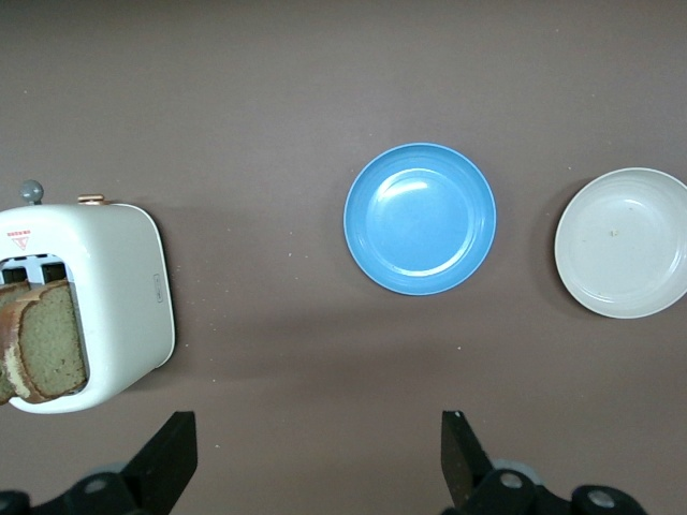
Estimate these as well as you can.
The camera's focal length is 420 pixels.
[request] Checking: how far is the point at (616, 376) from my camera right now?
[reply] 0.581 m
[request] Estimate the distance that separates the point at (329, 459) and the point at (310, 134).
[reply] 0.464 m
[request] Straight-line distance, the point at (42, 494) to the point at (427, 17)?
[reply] 0.882 m
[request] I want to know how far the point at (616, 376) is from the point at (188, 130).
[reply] 0.686 m
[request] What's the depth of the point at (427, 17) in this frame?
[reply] 0.540 m
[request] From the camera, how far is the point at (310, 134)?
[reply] 0.560 m
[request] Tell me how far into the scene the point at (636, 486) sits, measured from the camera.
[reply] 0.598 m
